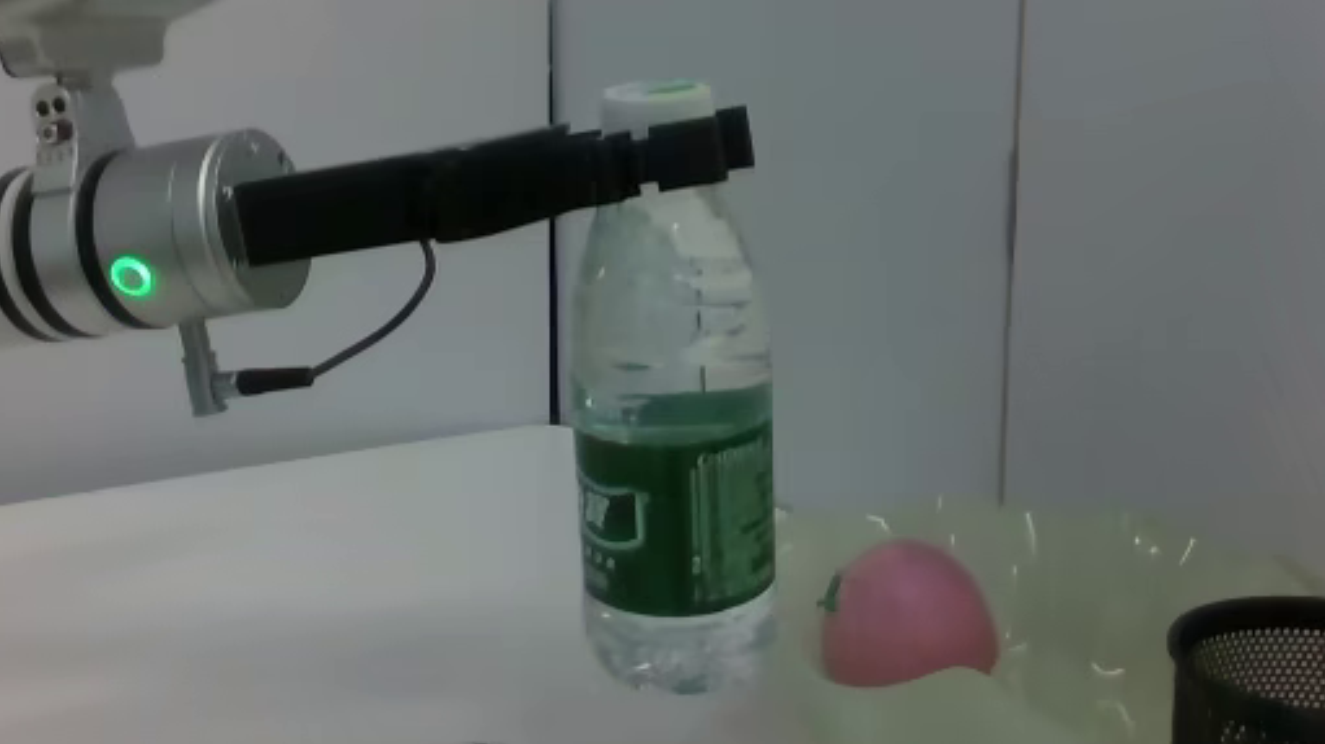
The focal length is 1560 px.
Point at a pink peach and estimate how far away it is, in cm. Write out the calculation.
Pixel: (908, 610)
Opposite edges: (831, 613), (989, 613)
Size in the image = 989 - 831 = 158 px
Real size ≈ 5.8 cm
Distance = focal length · real size / size in the image = 1560 · 5.8 / 158 = 57.3 cm
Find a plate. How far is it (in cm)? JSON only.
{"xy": [1069, 698], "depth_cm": 60.8}
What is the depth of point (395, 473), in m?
0.938
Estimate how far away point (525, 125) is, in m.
1.011
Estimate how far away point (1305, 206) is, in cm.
57.4
